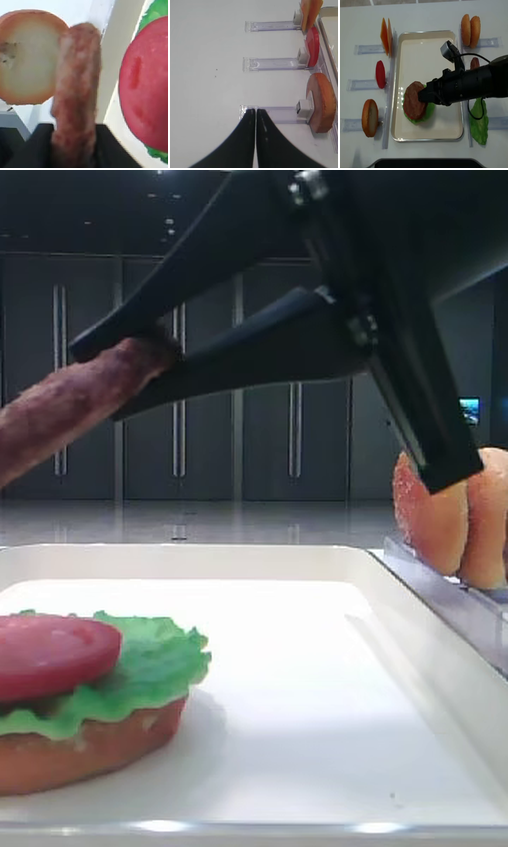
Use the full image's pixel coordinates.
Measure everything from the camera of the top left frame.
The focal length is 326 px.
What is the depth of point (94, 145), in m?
0.099
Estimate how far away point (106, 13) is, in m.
0.305
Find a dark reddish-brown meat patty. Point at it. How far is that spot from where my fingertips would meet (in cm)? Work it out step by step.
Where the fingertips would meet: at (71, 144), depth ~ 12.2 cm
Dark reddish-brown meat patty: at (76, 100), depth ~ 10.1 cm
Forward = object depth - fingertip depth = 10.1 - 12.2 = -2.1 cm
Right of the fingertips ~ 0.2 cm
Down from the fingertips ~ -1.8 cm
Straight-line distance = sqrt(forward**2 + right**2 + down**2) = sqrt((-2.1)**2 + 0.2**2 + (-1.8)**2) = 2.8 cm
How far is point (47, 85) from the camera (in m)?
0.326
